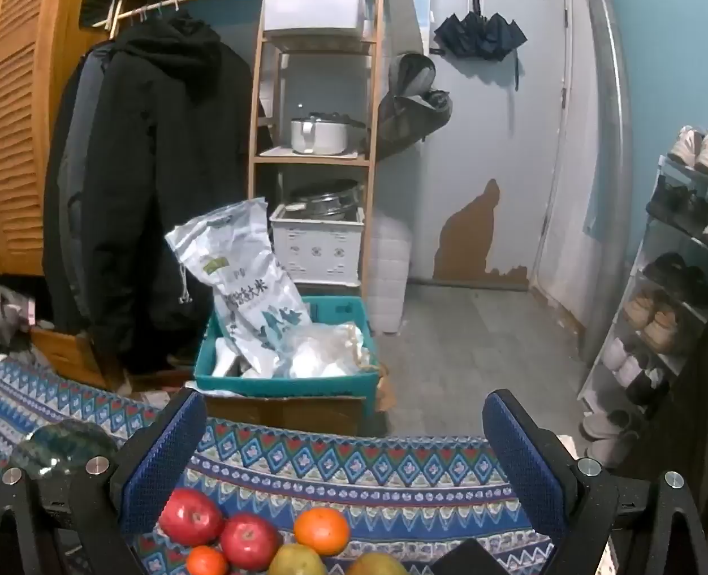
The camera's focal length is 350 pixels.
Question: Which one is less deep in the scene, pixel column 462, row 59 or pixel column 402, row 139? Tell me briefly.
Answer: Should be pixel column 402, row 139.

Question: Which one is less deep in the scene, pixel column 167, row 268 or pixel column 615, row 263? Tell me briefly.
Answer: Should be pixel column 167, row 268.

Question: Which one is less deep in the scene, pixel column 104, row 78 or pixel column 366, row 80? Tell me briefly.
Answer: Should be pixel column 104, row 78.

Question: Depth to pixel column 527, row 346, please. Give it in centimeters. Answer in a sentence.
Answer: The depth is 133.5 cm.

